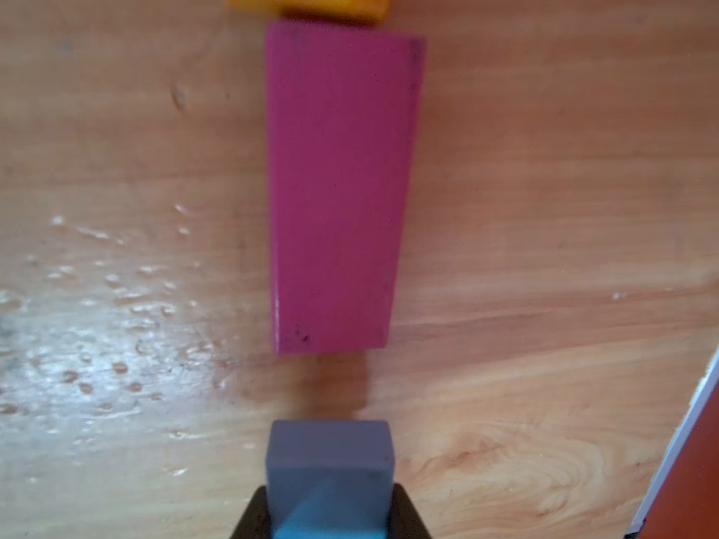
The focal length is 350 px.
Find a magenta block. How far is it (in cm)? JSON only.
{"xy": [345, 74], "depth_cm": 6.5}
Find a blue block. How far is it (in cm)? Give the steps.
Position in the image: (328, 459)
Edge pixels: (270, 520), (386, 520)
Apparent size = 386 - 270 = 116 px
Physical size: about 2.7 cm
Distance = focal length * physical size / apparent size = 350 * 2.7 / 116 = 8.1 cm
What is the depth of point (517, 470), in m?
0.147
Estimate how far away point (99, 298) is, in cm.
8.6
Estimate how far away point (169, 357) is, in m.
0.096
